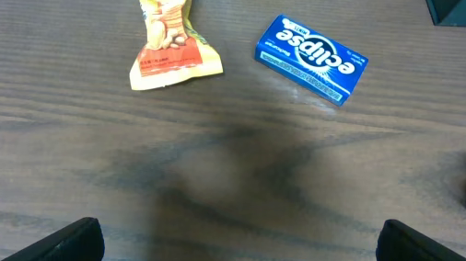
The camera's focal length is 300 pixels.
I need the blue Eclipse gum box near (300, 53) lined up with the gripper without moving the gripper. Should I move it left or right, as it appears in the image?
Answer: left
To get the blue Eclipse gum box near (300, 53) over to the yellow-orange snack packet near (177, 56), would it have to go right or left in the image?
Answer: left
